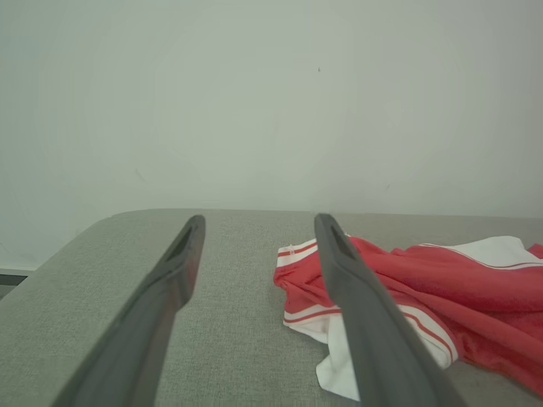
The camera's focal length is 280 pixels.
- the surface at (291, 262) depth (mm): 254
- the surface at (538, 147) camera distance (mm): 625
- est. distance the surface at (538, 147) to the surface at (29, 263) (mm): 1328
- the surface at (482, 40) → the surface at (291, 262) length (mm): 623
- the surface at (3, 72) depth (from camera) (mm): 548
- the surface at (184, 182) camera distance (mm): 640
